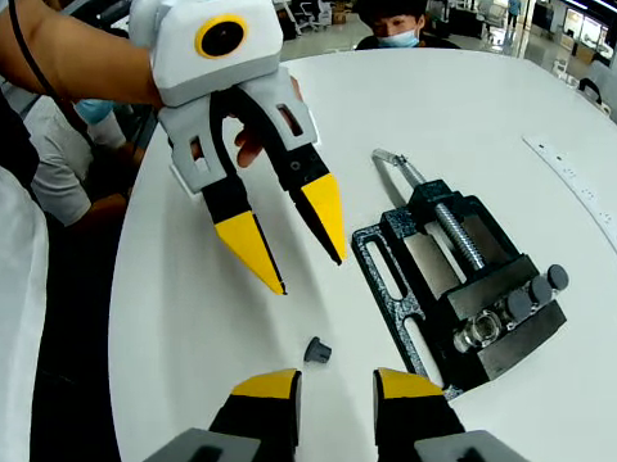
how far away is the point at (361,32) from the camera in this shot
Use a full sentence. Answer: The estimated depth of the point at (361,32) from the camera is 313.2 centimetres.
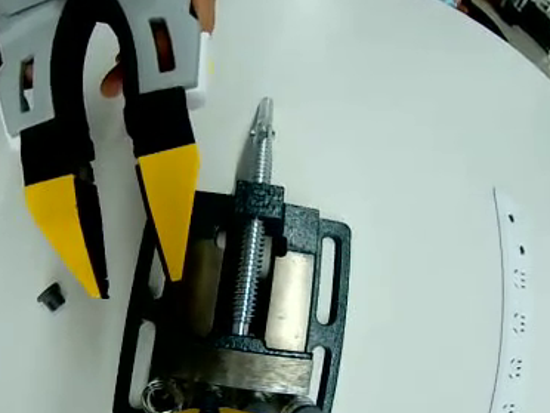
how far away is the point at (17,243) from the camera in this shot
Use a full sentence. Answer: The estimated depth of the point at (17,243) from the camera is 17.4 centimetres.
